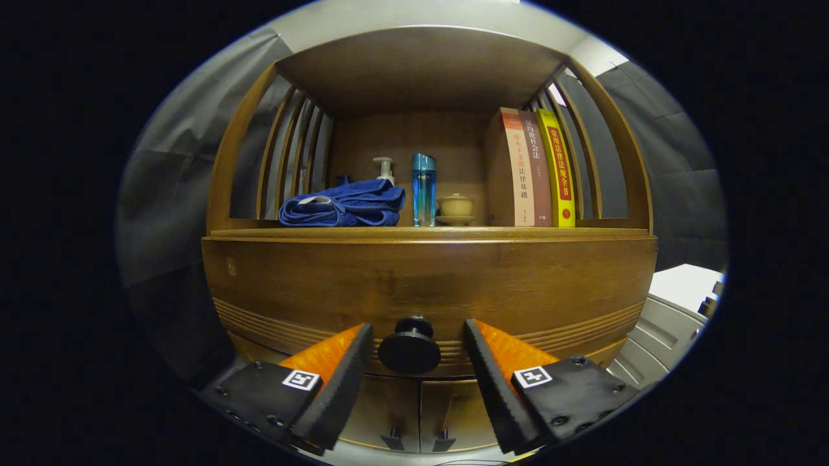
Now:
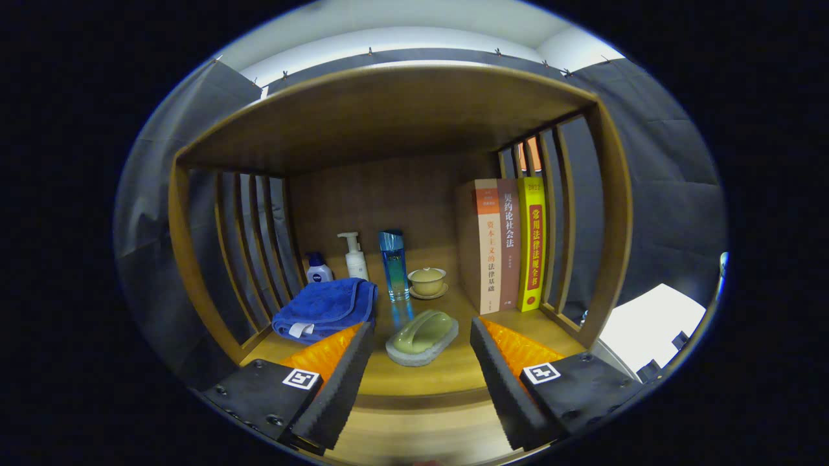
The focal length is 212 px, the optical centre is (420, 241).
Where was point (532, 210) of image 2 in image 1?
[550, 130]
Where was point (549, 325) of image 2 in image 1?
[591, 227]
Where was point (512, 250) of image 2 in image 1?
[539, 162]
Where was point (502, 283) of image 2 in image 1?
[535, 191]
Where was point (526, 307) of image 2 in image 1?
[562, 221]
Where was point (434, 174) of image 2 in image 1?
[466, 125]
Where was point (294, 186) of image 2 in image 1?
[339, 129]
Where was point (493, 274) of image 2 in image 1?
[524, 180]
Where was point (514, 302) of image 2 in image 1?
[549, 215]
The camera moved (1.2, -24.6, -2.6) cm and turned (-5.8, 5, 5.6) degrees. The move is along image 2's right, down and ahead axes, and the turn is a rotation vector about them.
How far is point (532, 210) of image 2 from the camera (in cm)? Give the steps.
Match in image 1: (550, 130)
Lens distortion: too large to triangulate
Depth: about 32.1 cm
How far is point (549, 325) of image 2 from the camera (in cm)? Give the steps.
Match in image 1: (591, 227)
Lens distortion: too large to triangulate
Depth: about 29.6 cm
